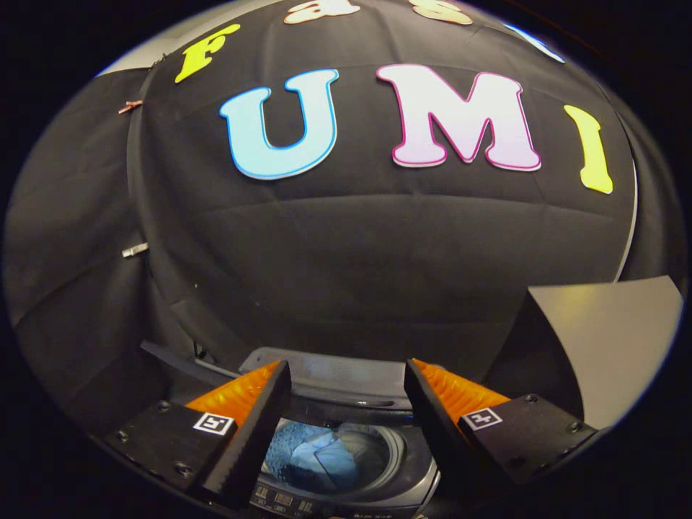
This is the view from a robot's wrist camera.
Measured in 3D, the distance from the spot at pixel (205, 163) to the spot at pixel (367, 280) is 0.595 metres.
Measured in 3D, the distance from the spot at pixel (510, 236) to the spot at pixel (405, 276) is 0.280 metres.
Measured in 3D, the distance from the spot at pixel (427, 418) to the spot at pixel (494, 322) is 0.601 metres.
